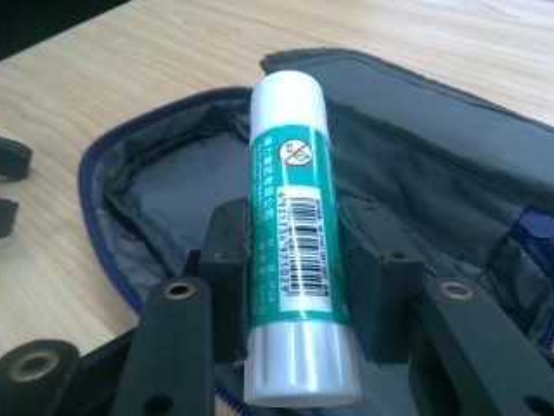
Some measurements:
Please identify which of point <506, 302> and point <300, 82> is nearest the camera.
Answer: Point <300, 82>
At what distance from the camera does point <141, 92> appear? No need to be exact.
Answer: 31 cm
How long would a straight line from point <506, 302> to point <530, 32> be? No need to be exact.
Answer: 27 cm
